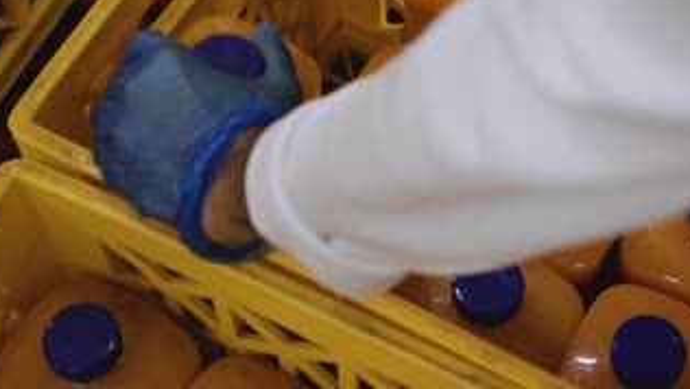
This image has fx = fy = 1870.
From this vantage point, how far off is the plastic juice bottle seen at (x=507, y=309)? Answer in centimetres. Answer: ~101.9cm.
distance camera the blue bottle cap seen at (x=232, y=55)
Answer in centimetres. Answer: ~103.8cm.
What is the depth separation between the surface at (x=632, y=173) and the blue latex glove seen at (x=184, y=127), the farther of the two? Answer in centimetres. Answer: ~24.0cm.
